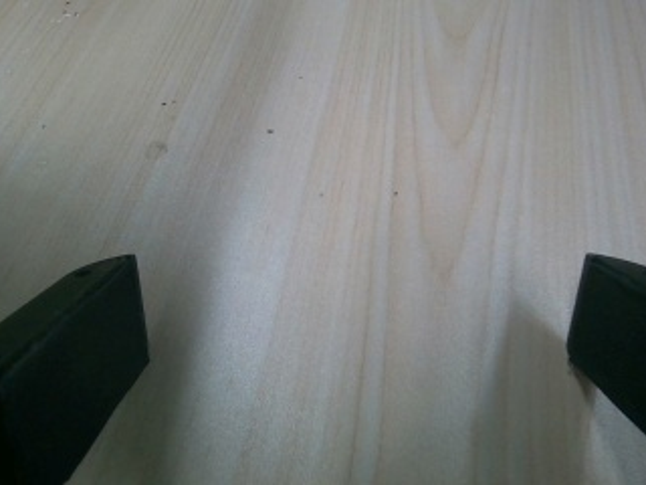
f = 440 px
**Question:** Where in the image do you see a desk, and how far from the camera (in cm)?
**Answer:** 370,203, 11.5 cm

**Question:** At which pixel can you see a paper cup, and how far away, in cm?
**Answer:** There isn't a paper cup in this view.

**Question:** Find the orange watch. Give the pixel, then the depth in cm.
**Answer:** The camera can't see the orange watch from here.

